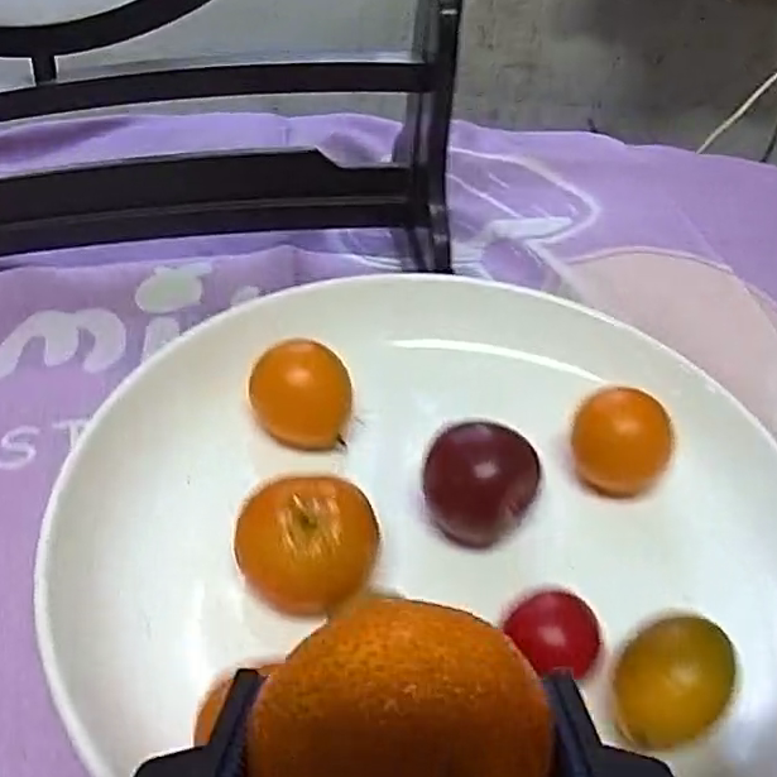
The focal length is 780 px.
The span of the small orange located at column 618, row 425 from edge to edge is 3.6 cm.
